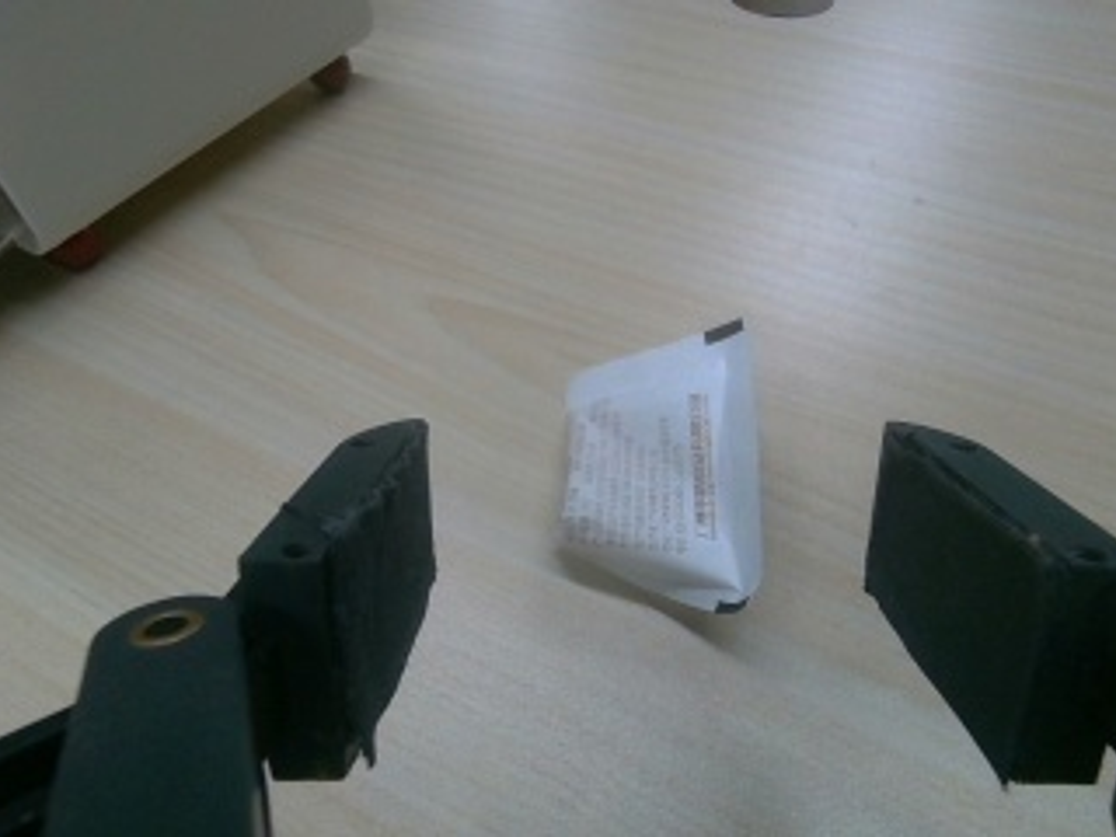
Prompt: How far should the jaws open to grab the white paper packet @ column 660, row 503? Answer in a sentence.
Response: The real-world width of the white paper packet @ column 660, row 503 is close to 0.042 m.

